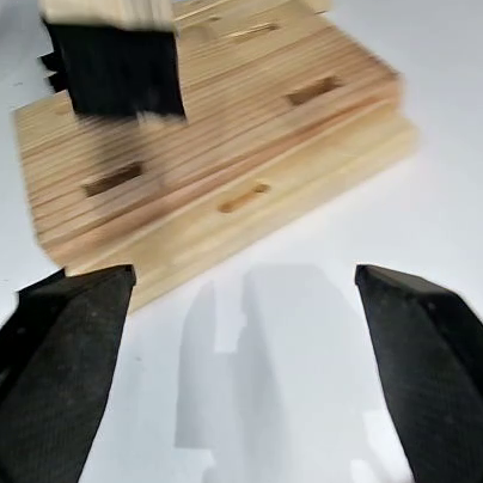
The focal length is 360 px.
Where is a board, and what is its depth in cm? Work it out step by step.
Position in the image: (294, 120)
Edges: (35, 225), (356, 43)
Size in the image = √((356 − 35)² + (225 − 43)²) = 369 px
True size ≈ 23.2 cm
Distance from the camera = focal length × true size ÷ size in the image = 360 × 23.2 ÷ 369 = 22.6 cm
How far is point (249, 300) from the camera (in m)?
0.19
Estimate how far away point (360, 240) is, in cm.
20.1
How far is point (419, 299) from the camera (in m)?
0.07
